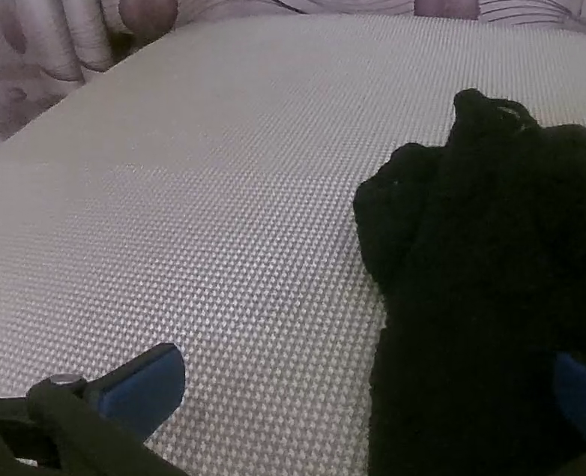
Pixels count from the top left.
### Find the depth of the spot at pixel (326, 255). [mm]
roughly 220mm

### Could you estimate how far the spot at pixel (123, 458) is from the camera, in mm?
roughly 76mm

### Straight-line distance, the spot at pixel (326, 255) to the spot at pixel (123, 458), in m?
roughly 0.152m

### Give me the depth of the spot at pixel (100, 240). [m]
roughly 0.244m

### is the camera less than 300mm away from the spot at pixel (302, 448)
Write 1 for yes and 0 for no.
1

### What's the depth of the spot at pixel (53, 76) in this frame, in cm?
roughly 54.1cm

